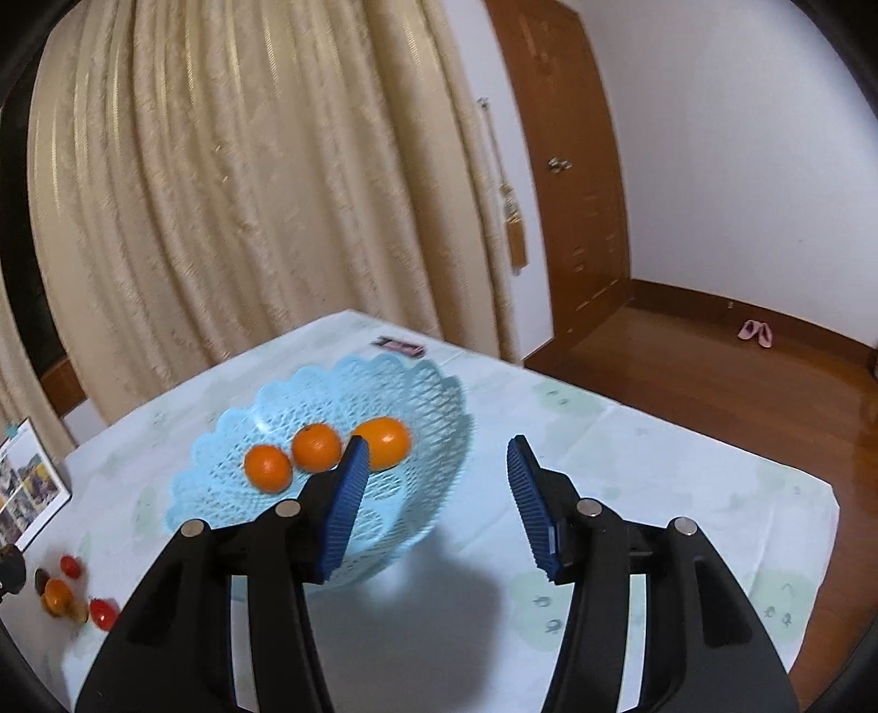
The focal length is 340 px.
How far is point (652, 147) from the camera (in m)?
1.458
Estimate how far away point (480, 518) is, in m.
0.177
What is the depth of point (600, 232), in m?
1.640
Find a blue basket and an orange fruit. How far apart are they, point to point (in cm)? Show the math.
Blue basket: pixel (404, 498), depth ≈ 20.1 cm
Orange fruit: pixel (388, 439), depth ≈ 21.4 cm
Offset across the image ≈ 3.8 cm
Depth offset = 21.4 - 20.1 = 1.3 cm
Total distance = √(offset across the image² + depth offset²) = √(3.8² + 1.3²) = 4.0 cm
